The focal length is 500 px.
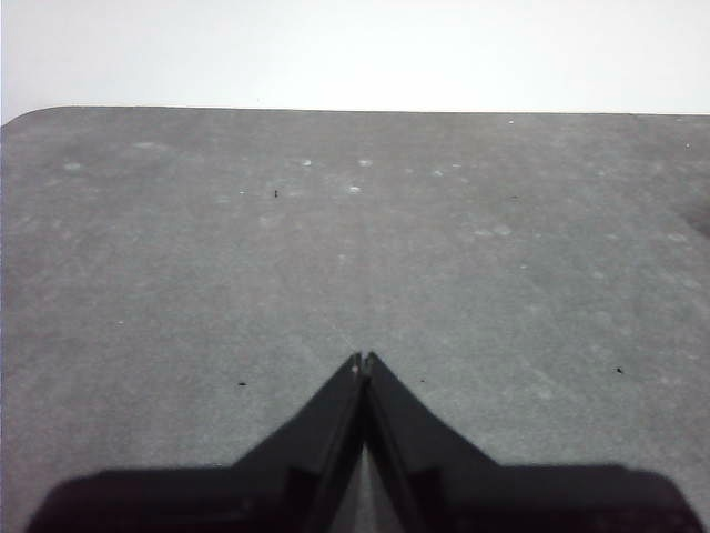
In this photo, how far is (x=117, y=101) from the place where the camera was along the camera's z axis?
2.257 feet

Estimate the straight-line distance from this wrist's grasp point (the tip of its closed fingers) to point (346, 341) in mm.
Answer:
181

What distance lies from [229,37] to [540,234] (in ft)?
1.565

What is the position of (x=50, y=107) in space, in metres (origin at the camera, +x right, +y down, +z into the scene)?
(-0.421, -0.216, 0.681)

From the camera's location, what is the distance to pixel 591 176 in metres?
0.552

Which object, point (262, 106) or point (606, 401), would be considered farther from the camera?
point (262, 106)

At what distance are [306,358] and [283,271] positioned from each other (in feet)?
0.309

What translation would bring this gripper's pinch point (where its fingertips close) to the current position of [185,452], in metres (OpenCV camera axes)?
(-0.085, 0.062, 0.110)

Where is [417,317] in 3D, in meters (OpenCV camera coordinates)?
(0.036, 0.033, 0.336)

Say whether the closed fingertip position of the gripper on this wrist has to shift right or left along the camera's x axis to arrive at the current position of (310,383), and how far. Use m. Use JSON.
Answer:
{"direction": "left", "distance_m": 0.030}

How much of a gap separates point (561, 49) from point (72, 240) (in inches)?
25.61

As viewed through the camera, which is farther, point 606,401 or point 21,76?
point 21,76

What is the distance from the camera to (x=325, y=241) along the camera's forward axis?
41.4 centimetres

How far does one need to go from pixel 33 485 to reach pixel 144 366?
79 millimetres

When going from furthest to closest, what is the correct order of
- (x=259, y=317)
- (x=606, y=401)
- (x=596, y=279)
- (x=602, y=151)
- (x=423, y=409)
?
(x=602, y=151) → (x=596, y=279) → (x=259, y=317) → (x=606, y=401) → (x=423, y=409)

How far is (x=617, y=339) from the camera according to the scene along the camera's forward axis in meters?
0.325

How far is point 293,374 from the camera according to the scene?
287 mm

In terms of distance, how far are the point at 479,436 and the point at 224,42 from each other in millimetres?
601

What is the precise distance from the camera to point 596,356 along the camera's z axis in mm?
311

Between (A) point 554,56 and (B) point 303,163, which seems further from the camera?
(A) point 554,56

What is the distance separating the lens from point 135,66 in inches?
26.16

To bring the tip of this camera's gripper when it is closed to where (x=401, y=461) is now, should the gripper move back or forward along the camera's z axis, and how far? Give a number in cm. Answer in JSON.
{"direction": "back", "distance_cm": 5.2}

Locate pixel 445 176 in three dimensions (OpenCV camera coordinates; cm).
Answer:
(8.8, -9.8, 54.1)

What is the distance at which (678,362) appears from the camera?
1.014ft

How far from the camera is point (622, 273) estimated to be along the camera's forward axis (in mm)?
390

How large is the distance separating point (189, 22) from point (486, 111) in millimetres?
421

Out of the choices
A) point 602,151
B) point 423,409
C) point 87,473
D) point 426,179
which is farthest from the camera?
point 602,151
